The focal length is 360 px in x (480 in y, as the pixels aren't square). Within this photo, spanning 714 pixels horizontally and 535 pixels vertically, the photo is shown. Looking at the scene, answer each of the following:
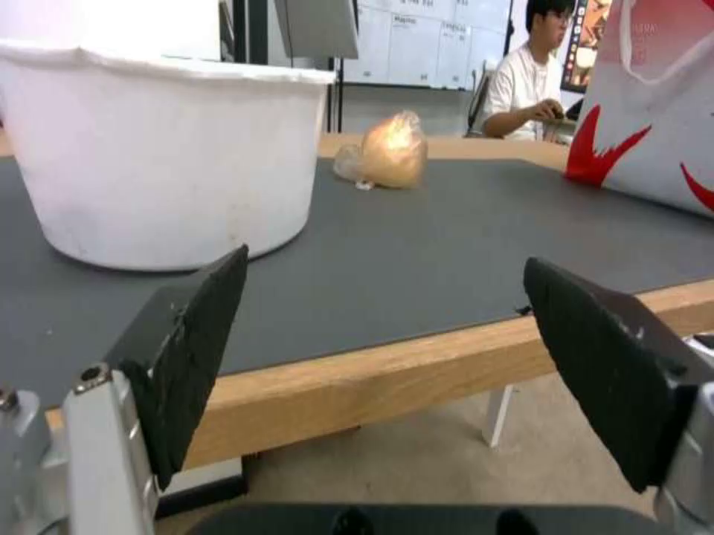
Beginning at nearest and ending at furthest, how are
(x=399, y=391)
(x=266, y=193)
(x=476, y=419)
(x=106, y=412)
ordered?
1. (x=106, y=412)
2. (x=399, y=391)
3. (x=266, y=193)
4. (x=476, y=419)

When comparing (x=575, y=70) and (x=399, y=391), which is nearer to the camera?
(x=399, y=391)

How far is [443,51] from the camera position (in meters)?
3.066

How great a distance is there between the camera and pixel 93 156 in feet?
0.642

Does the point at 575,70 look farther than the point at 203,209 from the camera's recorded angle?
Yes

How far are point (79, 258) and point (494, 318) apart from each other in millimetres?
273

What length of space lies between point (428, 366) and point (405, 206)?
0.220 m

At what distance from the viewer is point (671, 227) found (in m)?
0.429

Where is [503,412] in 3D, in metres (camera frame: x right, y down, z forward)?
(0.488, 0.358, 1.214)

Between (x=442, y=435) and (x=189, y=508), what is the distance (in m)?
0.828

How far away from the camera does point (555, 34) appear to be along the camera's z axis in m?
2.053

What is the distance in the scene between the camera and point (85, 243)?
0.223 m

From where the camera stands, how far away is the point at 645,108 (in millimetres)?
449

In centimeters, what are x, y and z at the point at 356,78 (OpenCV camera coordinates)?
(-0.8, -111.8, 281.0)

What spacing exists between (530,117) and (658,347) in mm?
2056

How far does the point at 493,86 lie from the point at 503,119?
0.224 metres

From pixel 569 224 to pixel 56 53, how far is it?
0.450 metres

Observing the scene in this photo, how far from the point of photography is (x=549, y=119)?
175.9 centimetres

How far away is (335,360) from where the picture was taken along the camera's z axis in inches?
7.85

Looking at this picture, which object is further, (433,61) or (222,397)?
(433,61)

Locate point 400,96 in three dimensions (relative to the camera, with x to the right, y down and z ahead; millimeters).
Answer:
(378, -1154, 3201)

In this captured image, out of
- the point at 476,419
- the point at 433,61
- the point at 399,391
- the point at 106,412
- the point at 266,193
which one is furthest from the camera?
the point at 433,61

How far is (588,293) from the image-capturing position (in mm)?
99
